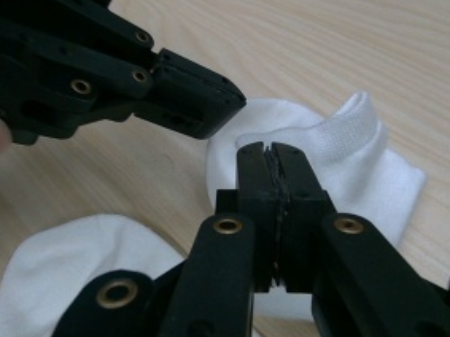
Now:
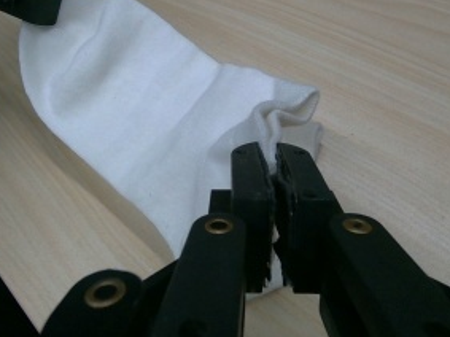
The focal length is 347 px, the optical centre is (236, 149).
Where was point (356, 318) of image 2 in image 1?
on the gripper
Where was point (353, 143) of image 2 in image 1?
out of view
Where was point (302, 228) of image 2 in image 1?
on the gripper
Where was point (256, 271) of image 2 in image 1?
on the gripper
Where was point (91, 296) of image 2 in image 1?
on the gripper
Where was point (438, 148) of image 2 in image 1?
out of view
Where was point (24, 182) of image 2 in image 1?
out of view
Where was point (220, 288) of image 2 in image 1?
on the gripper
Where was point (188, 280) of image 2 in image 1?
on the gripper
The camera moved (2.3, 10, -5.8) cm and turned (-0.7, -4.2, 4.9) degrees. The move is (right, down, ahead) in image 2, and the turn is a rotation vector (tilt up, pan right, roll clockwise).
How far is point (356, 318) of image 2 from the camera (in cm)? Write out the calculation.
Same point in image 1: it moves with the camera, so can't triangulate
Depth by eye ≈ 6.2 cm
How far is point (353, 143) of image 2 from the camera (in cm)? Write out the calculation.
Same point in image 1: out of view, so can't triangulate
Depth by eye ≈ 17.4 cm
